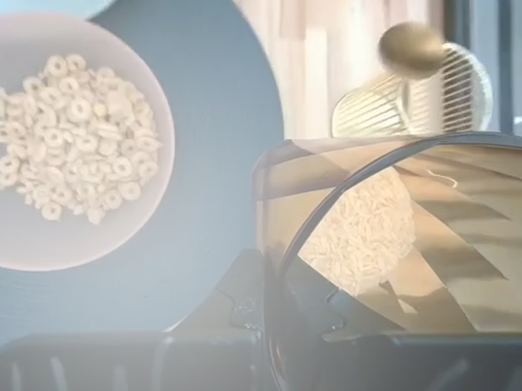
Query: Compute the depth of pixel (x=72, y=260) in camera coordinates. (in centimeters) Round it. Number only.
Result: 23
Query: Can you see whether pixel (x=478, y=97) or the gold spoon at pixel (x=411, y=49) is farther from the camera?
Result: pixel (x=478, y=97)
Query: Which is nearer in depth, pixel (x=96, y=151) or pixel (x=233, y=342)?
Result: pixel (x=233, y=342)
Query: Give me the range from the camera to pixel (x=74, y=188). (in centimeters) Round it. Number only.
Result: 28
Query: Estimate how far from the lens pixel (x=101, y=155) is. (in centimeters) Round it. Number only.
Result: 27
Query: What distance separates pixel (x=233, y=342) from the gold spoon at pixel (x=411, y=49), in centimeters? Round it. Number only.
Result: 24
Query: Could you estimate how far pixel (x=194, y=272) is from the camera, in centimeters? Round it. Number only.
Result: 32
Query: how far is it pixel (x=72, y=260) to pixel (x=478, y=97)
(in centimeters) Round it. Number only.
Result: 44
